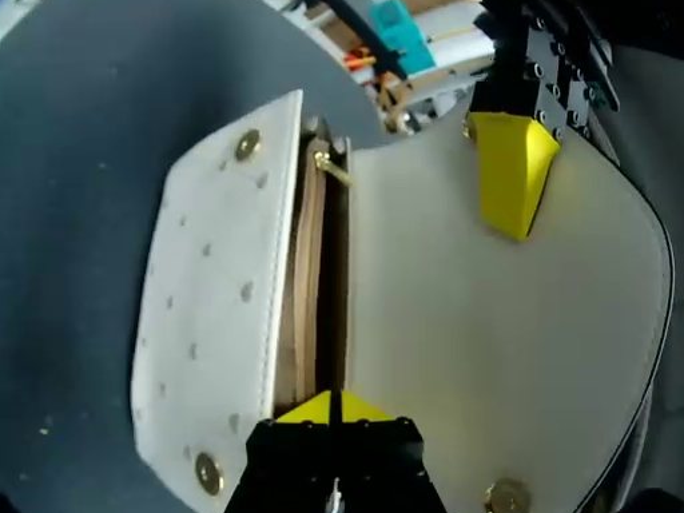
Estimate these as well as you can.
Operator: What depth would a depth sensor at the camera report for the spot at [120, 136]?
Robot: about 16.2 cm
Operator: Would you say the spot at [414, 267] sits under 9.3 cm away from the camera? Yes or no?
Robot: no
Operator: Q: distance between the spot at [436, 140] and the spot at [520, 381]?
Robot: about 10.7 cm
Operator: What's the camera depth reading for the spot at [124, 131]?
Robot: about 16.5 cm
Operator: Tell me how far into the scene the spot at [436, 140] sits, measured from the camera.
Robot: about 12.0 cm
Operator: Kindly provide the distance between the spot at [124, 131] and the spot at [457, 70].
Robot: about 351.8 cm
